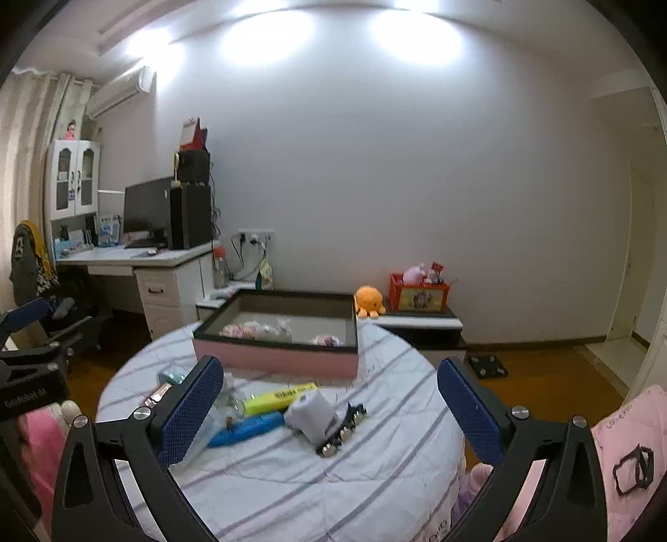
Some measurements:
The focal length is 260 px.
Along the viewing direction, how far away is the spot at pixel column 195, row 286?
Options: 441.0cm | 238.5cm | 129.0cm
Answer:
129.0cm
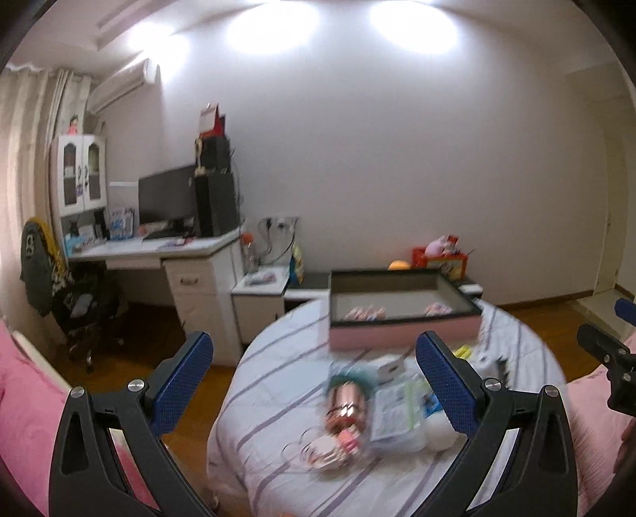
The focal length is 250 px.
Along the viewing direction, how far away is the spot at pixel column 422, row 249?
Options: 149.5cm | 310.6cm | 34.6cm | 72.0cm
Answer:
149.5cm
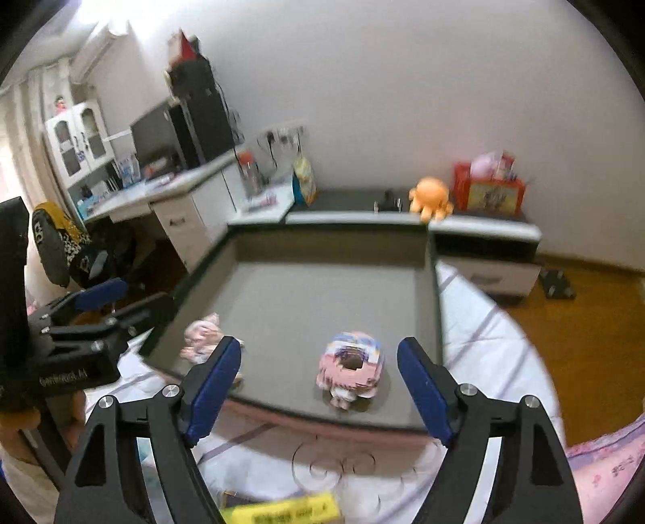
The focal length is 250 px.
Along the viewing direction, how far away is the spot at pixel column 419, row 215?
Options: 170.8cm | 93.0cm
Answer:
93.0cm
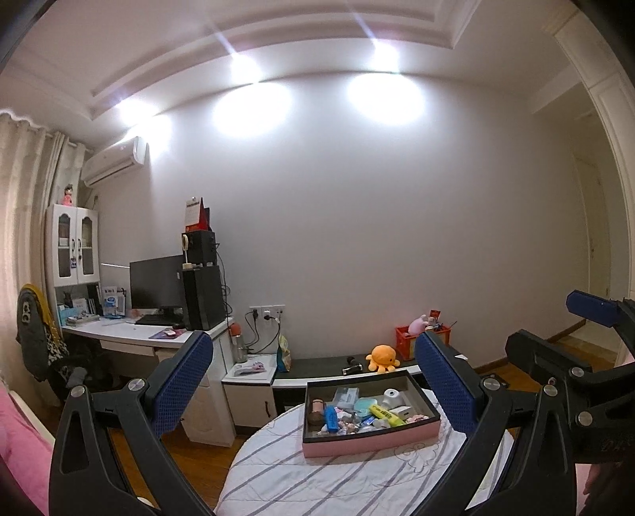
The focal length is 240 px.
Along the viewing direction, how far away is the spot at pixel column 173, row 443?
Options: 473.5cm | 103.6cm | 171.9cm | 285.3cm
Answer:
103.6cm
